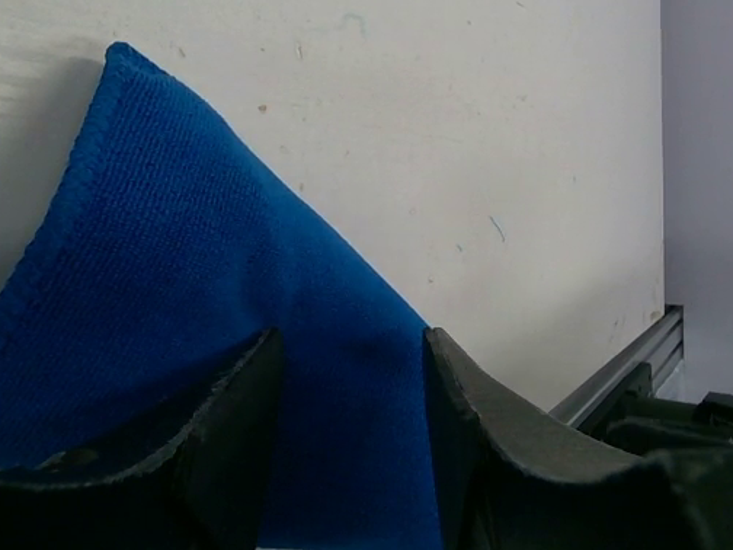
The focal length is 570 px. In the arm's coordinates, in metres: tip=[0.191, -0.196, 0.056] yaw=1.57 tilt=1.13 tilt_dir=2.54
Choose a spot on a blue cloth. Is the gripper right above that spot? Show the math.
Blue cloth: pixel (172, 249)
Going straight down, the gripper lands at: (338, 335)
Offset right in the image ≈ -0.044 m
Offset up in the image ≈ 0.023 m
Image right, in the arm's axes = (cos(yaw), sin(yaw)) = (cos(1.57), sin(1.57)) = (0.001, 1.000)
Image up, in the arm's axes = (-sin(yaw), cos(yaw)) = (-1.000, 0.001)
Move = offset right × image right + offset up × image up = -0.044 × (0.001, 1.000) + 0.023 × (-1.000, 0.001) = (-0.023, -0.044) m
Target = tip + move = (0.191, -0.196) + (-0.023, -0.044) = (0.168, -0.240) m
Length of the move = √((-0.023)² + (-0.044)²) = 0.050 m
Lined up (within 0.02 m)? 0.050 ≥ 0.02, so no
